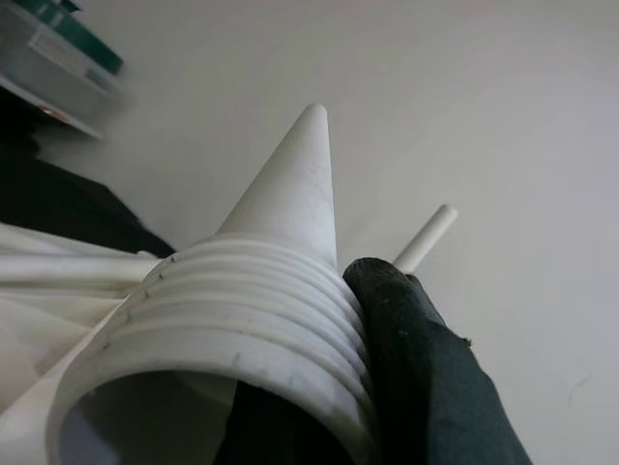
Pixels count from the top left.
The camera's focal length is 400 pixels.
Operator: distance camera the spot at (169,25)
Robot: 87.5 centimeters
Operator: Which one is more distant from the lens: the spot at (129,184) or the spot at (399,277)?
Robot: the spot at (129,184)
Operator: From the camera, how far is the spot at (278,43)?
Robot: 83.2 centimeters
Operator: I want to know how far the spot at (358,313) is from the camera.
Robot: 7.0 centimeters
Operator: What distance is there between the spot at (278,43) and the spot at (204,121)?
Robot: 22.8 centimeters
